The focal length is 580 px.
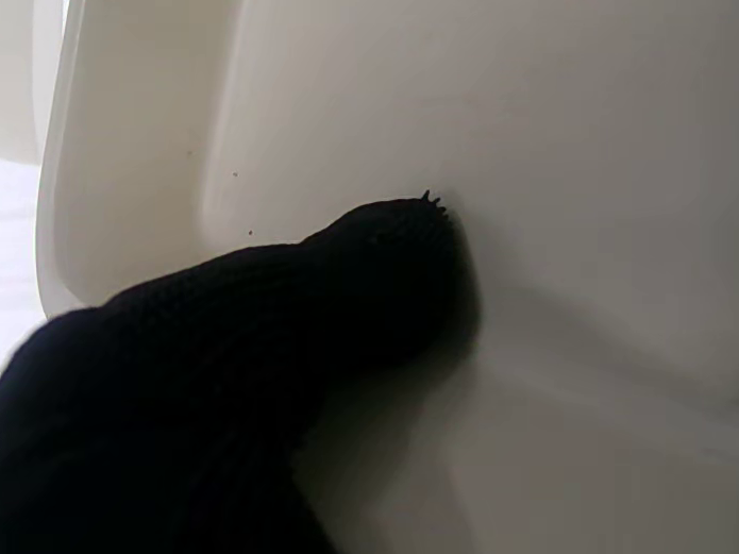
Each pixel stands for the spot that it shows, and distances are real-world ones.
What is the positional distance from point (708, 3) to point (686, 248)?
0.123 feet

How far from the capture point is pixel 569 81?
0.10 meters

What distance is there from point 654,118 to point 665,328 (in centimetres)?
3.3

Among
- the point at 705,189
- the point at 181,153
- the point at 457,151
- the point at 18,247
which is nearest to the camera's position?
the point at 705,189

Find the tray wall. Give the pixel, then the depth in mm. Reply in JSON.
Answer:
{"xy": [634, 206], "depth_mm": 96}

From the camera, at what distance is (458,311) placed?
11.0 cm

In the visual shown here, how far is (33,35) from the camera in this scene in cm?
30.0

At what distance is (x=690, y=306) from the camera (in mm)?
91

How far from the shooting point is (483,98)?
4.36 inches

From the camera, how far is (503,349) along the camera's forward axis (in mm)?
105

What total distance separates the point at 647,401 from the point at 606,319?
1.4 centimetres

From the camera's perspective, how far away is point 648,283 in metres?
0.09

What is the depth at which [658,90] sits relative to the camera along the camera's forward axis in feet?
0.31

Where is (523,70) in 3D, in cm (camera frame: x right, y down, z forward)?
(2.8, -3.7, 10.7)

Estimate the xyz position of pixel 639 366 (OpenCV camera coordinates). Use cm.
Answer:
(4.3, 1.4, 9.4)

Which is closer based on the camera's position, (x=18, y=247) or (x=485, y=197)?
(x=485, y=197)

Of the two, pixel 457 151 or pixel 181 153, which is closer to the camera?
pixel 457 151
